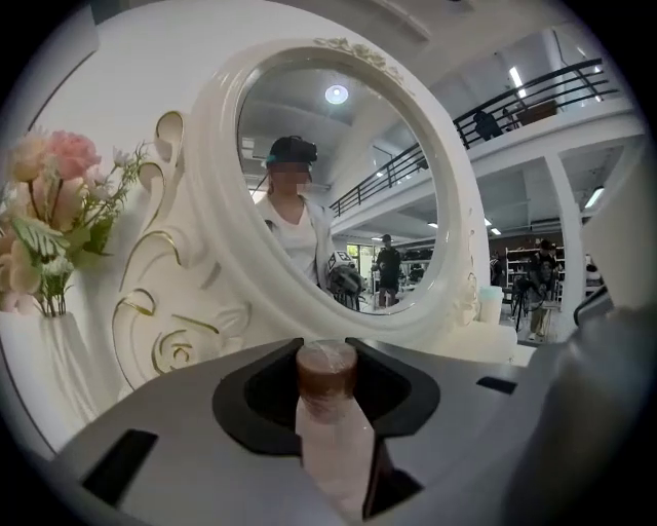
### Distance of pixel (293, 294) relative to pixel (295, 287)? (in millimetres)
6 mm

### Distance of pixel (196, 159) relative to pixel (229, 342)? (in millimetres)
155 mm

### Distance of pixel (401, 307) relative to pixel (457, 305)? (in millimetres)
178 mm

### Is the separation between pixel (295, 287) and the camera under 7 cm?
no

